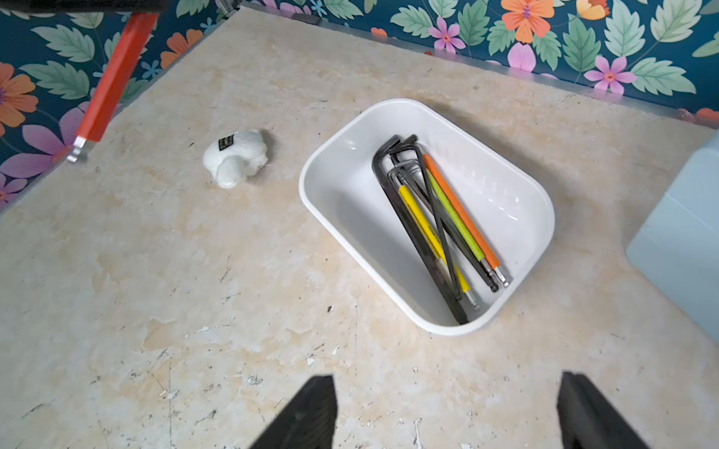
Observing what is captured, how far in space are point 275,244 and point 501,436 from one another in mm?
292

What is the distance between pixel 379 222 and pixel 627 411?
28.0 cm

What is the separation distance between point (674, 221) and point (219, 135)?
1.812 feet

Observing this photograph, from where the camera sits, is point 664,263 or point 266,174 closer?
point 664,263

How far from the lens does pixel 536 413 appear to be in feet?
0.97

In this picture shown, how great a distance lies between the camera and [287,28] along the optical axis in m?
0.67

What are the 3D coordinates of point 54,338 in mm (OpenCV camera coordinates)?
(-312, 108, 469)

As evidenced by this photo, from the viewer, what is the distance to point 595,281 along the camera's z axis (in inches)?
12.72

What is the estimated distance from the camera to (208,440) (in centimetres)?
37.0

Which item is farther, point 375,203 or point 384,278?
point 375,203

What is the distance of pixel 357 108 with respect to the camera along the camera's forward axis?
0.52 meters

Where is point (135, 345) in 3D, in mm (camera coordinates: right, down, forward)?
(-220, 112, 437)

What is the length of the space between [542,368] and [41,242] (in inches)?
23.78

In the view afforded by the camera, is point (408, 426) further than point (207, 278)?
No

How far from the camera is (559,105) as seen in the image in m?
0.43

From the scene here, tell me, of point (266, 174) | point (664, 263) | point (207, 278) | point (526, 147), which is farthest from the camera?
point (266, 174)

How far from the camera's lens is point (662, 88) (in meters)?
0.38

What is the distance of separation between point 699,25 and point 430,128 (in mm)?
300

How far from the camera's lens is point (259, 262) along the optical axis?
17.35 inches

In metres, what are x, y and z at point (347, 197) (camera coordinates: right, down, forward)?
(-0.010, -0.032, 0.448)

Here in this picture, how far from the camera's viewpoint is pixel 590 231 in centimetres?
34.5

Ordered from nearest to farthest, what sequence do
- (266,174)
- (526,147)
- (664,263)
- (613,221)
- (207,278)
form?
(664,263) < (613,221) < (526,147) < (207,278) < (266,174)

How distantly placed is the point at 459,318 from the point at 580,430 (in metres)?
0.27
